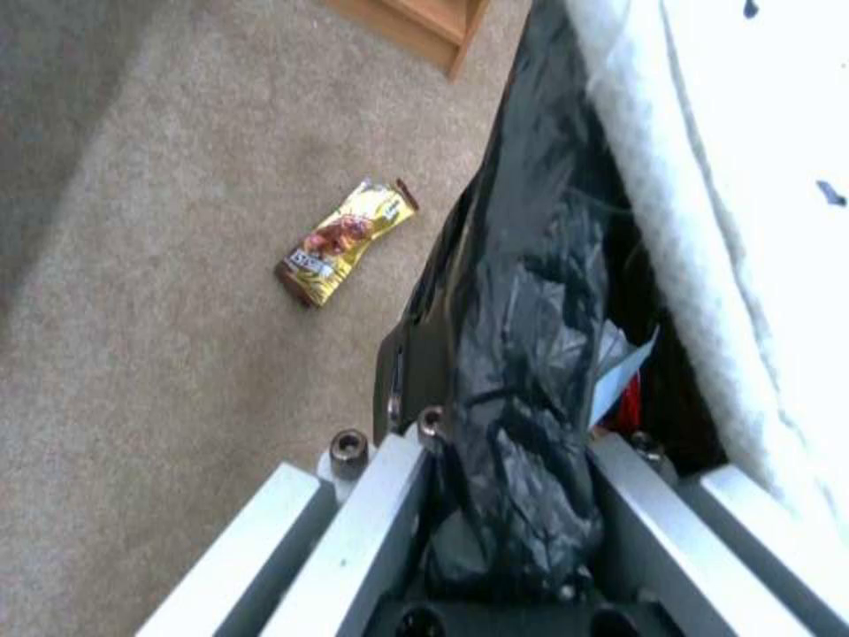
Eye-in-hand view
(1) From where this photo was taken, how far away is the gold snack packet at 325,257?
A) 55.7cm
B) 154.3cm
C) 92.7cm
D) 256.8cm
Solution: A
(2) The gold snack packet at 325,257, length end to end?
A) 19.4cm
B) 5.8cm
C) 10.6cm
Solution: A
